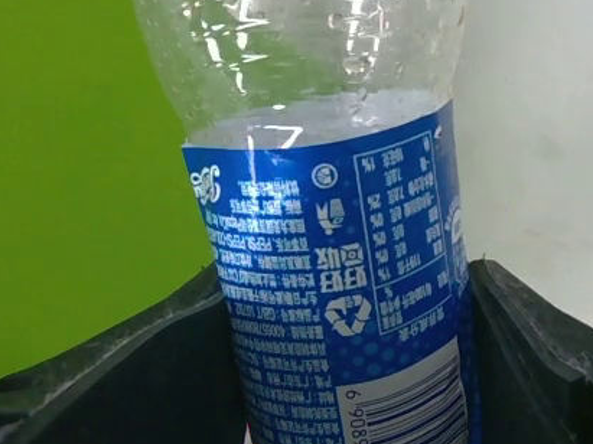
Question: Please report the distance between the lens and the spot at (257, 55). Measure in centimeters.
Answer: Depth: 10.3 centimetres.

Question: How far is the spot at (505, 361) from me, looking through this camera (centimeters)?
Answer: I'd say 9.2 centimetres.

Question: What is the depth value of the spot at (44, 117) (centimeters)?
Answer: Roughly 28.6 centimetres from the viewpoint.

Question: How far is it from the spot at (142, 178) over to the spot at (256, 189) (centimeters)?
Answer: My estimate is 23.6 centimetres.

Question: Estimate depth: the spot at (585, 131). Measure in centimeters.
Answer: Somewhere near 35.2 centimetres.

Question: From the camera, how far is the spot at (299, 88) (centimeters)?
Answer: That's 10.2 centimetres.

